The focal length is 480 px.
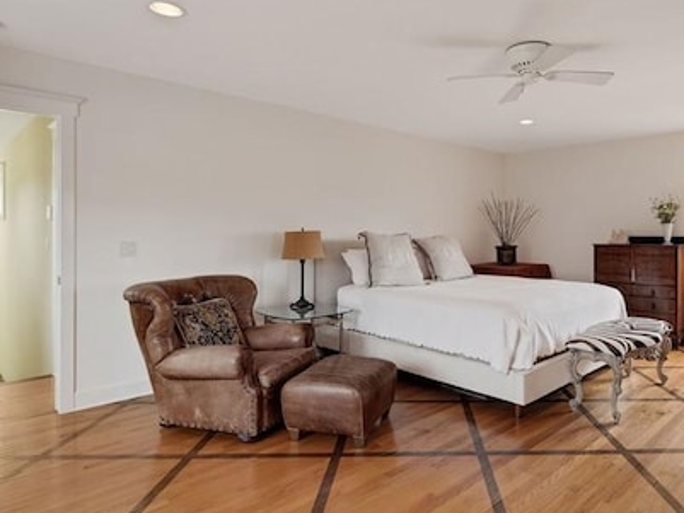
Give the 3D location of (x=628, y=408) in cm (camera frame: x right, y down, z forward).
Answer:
(206, 110, 314)

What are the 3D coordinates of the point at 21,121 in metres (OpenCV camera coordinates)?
(-2.98, -1.28, 5.17)

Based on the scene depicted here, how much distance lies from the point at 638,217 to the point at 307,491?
5031mm

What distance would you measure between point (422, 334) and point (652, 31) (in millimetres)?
2537

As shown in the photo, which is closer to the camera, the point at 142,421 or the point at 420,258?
the point at 142,421

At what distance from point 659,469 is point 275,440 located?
2204mm

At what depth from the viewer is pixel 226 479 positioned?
2605mm

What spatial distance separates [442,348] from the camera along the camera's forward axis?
352 cm

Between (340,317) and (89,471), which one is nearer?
(89,471)

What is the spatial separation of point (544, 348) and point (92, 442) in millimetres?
2929

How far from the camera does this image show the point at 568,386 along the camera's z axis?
3.65m

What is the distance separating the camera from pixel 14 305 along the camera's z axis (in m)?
5.87

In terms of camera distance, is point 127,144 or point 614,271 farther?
point 614,271

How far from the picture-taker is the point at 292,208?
189 inches

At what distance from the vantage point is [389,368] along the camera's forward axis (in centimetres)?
317

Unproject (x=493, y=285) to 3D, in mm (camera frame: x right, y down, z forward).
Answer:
(1446, 277, 4345)

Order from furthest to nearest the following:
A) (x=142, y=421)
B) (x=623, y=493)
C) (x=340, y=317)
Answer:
(x=340, y=317) > (x=142, y=421) > (x=623, y=493)

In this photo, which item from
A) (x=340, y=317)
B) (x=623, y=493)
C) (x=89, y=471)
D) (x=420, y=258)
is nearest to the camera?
(x=623, y=493)

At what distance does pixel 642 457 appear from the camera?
2.44 m

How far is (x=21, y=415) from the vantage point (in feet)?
12.3

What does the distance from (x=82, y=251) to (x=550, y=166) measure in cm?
544

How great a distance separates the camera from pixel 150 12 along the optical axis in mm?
2839

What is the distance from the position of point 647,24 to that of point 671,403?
103 inches
